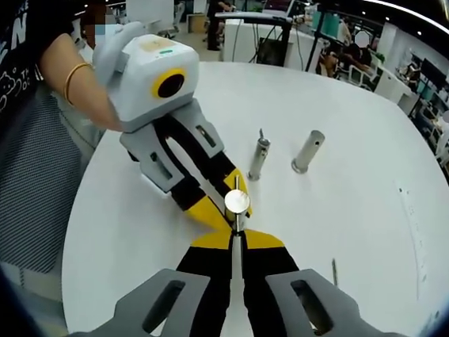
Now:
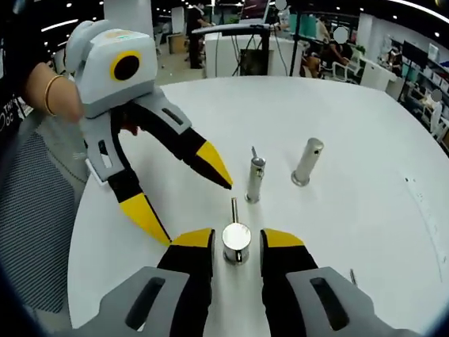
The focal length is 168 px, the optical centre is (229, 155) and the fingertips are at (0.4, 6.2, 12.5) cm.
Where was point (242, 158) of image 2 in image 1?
[250, 138]
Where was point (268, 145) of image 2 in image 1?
[275, 131]
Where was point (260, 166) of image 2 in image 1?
[265, 146]
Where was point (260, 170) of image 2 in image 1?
[264, 150]
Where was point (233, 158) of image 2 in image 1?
[241, 138]
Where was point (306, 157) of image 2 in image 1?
[307, 147]
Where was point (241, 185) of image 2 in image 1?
[245, 163]
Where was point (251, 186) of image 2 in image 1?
[254, 164]
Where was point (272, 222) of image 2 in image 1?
[268, 200]
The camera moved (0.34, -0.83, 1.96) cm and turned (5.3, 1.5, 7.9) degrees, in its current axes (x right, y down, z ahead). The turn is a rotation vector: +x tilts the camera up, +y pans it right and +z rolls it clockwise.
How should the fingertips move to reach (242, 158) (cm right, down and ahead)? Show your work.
Match in image 1: (250, 138)
Lens distortion: small
Corrected for the turn = (250, 138) rotated by (-5.3, -1.5, -7.9) degrees = (244, 151)
Shift in y = 151 - 158 = -7 px, too small to triangulate
Depth ≈ 24.1 cm
Right of the camera = (x - centre x) * depth / focal length = (242 - 229) * 24.1 / 168 = 1.9 cm
Down from the camera = (y - centre y) * depth / focal length = (158 - 155) * 24.1 / 168 = 0.4 cm
Offset = (right, down, depth) - fingertips = (1.9, 0.4, 24.1) - (0.4, 6.2, 12.5) = (1.5, -5.8, 11.6) cm
Is that point where the fingertips would close? no
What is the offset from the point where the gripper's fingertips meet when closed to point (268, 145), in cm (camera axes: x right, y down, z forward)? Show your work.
Match in image 1: (275, 131)
Lens distortion: small
Corrected for the turn = (275, 131) rotated by (-5.3, -1.5, -7.9) degrees = (267, 141)
Shift in y = 141 - 145 = -4 px, too small to triangulate
Depth ≈ 26.0 cm
Right of the camera ≈ 6.2 cm
Down from the camera ≈ -1.6 cm
Offset = (right, down, depth) - fingertips = (6.2, -1.6, 26.0) - (0.4, 6.2, 12.5) = (5.8, -7.8, 13.5) cm
Is that point where the fingertips would close? no
